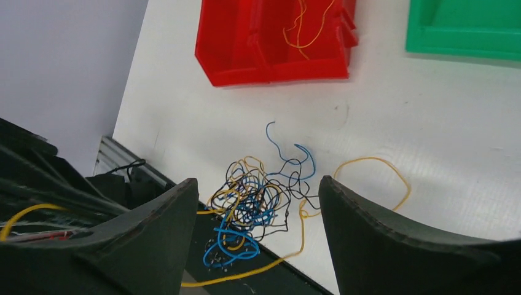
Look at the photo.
Would the smaller green plastic bin at (467, 30) be left of centre in a horizontally flipped copy of this image?

Yes

From which side should air be blown at the smaller green plastic bin at (467, 30) to move it away from the photo's middle, left or right?

Left

